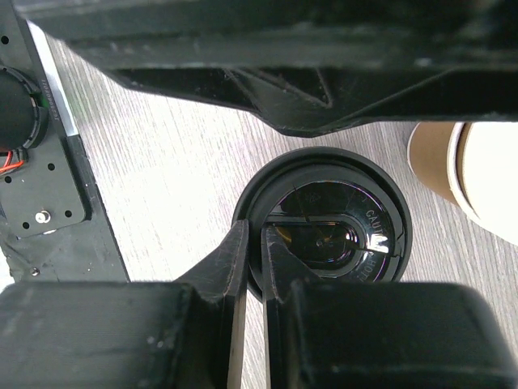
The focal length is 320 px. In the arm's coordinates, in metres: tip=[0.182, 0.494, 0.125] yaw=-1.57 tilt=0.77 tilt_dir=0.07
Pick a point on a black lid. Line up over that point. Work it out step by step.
Black lid: pixel (348, 235)
Spot straight below the gripper: (254, 232)
Offset right in the picture ~ 0.043 m
Offset up in the picture ~ -0.001 m
Picture right, in the arm's axes = (cos(yaw), sin(yaw)) = (cos(-1.57), sin(-1.57)) = (0.001, -1.000)
Picture up, in the arm's axes = (-sin(yaw), cos(yaw)) = (1.000, 0.001)
Move = offset right * picture right + offset up * picture up = 0.043 * (0.001, -1.000) + (-0.001) * (1.000, 0.001) = (-0.001, -0.043) m
Target = tip + move = (0.182, 0.494) + (-0.001, -0.043) = (0.181, 0.451) m
Length of the move = sqrt((-0.001)**2 + (-0.043)**2) = 0.043 m
Lined up before moving (within 0.02 m)? 0.043 >= 0.02, so no
